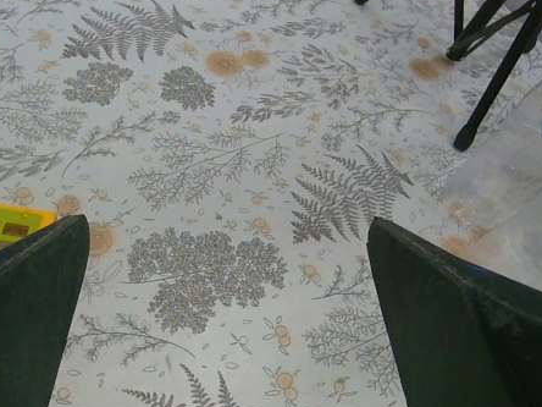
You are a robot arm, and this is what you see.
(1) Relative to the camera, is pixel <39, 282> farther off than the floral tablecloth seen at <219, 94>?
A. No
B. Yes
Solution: A
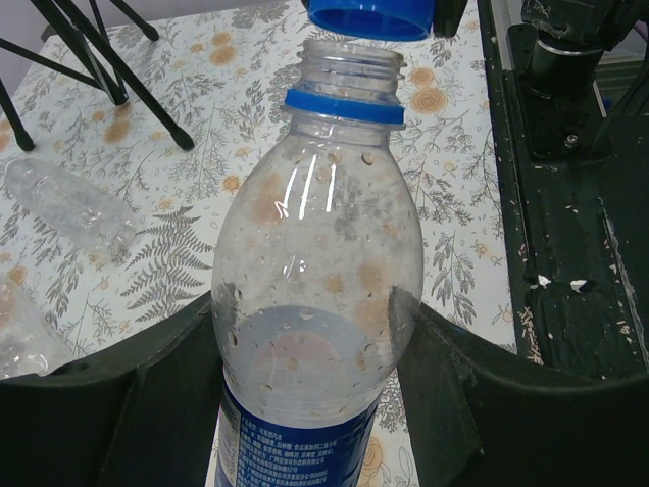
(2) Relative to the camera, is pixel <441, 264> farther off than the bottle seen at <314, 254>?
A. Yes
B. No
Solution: A
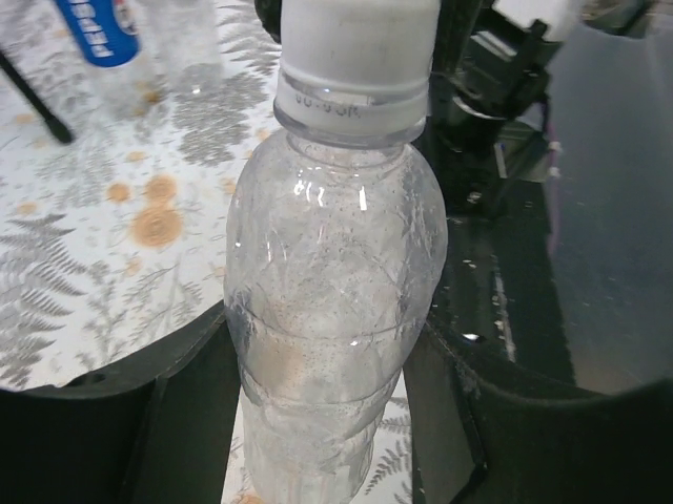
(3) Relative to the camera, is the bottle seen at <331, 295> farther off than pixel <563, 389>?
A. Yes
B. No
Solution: A
